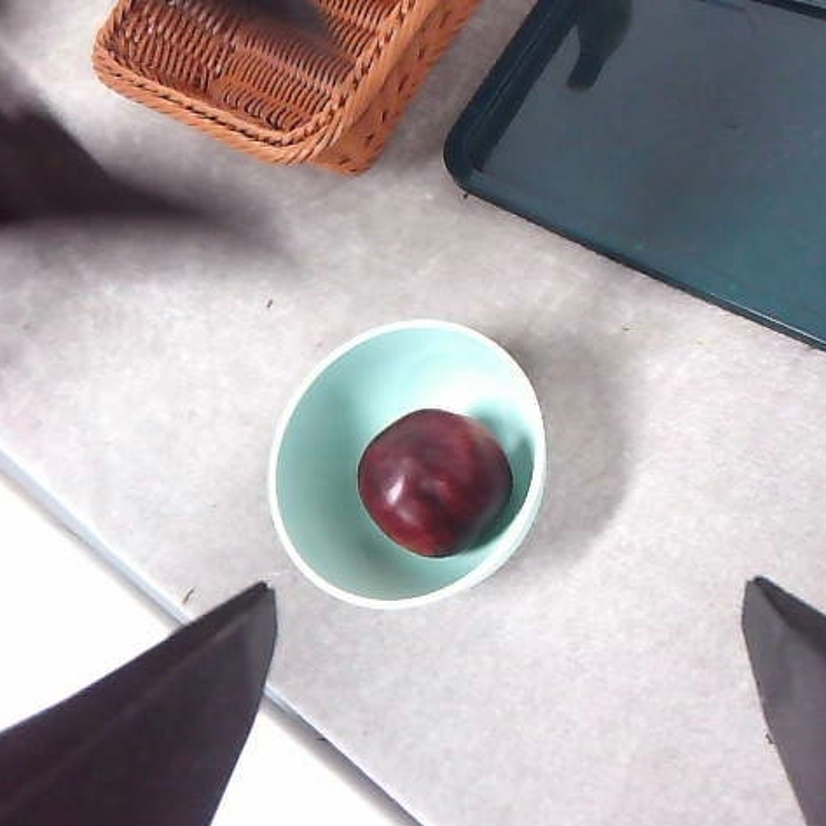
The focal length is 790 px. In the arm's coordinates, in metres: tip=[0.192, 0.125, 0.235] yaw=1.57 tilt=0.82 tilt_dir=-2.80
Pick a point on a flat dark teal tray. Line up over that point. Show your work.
Flat dark teal tray: pixel (774, 158)
Where the gripper would land: (688, 690)
Offset right in the picture ~ 0.058 m
Offset up in the picture ~ 0.232 m
Picture right, in the arm's axes = (cos(yaw), sin(yaw)) = (cos(1.57), sin(1.57)) = (0.001, 1.000)
Picture up, in the arm's axes = (-sin(yaw), cos(yaw)) = (-1.000, 0.001)
Move = offset right * picture right + offset up * picture up = 0.058 * (0.001, 1.000) + 0.232 * (-1.000, 0.001) = (-0.232, 0.058) m
Target = tip + move = (0.192, 0.125) + (-0.232, 0.058) = (-0.040, 0.183) m
Length of the move = sqrt((-0.232)**2 + 0.058**2) = 0.239 m
Already lined up (within 0.02 m)? 0.239 >= 0.02, so no
